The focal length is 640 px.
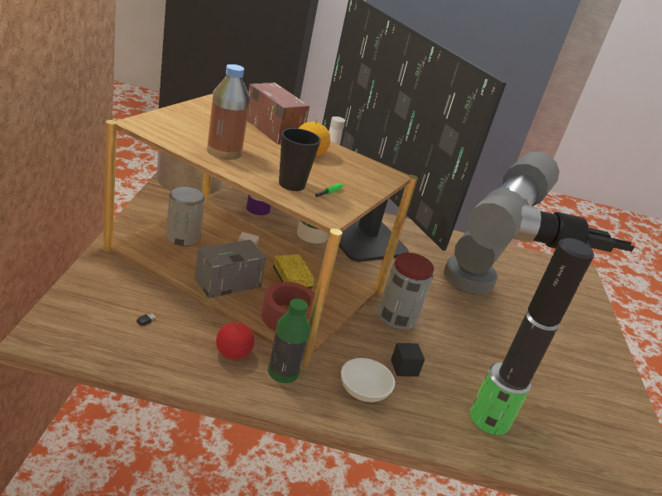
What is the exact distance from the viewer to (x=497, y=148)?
99.12 inches

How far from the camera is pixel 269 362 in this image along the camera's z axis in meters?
1.124

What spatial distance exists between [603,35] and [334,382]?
1814 mm

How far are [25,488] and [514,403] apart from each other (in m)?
1.279

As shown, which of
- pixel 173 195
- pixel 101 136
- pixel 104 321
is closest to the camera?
pixel 104 321

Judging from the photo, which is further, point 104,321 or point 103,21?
point 103,21

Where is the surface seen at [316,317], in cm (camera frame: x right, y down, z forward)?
(-2.5, 11.9, 109.9)

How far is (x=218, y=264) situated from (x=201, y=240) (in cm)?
20.9

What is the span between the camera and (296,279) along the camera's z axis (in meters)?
1.318

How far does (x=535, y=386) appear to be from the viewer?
49.19 inches

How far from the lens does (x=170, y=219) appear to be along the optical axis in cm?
135.5

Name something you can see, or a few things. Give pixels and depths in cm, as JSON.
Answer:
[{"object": "bowl", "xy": [367, 379], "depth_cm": 116.1}, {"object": "sponge", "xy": [293, 269], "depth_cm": 134.2}, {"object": "can", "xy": [526, 352], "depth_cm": 102.0}, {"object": "cup", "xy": [297, 157], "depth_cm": 106.4}]

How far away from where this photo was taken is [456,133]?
4.101 feet

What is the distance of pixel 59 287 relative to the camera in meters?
1.204

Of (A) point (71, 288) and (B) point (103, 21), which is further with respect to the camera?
(B) point (103, 21)

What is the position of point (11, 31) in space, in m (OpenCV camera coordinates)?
(-0.578, -0.391, 1.157)

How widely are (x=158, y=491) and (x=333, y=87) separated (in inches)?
45.82

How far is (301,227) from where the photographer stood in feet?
4.983
